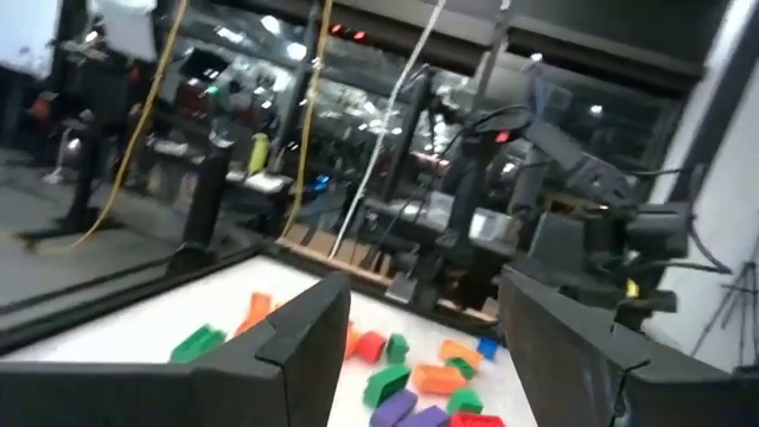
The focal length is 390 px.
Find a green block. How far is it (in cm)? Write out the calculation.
Position in the image: (388, 380)
Endpoints: (363, 399), (406, 368)
Size in pixels = √((406 − 363)² + (399 − 368)²) = 53 px
Actual size ≈ 6.4 cm
Distance = focal length × actual size ÷ size in pixels = 390 × 6.4 ÷ 53 = 47.1 cm
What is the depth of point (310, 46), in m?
2.150
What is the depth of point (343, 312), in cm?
8.5
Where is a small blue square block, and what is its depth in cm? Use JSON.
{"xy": [486, 345], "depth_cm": 64.2}
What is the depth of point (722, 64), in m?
1.419
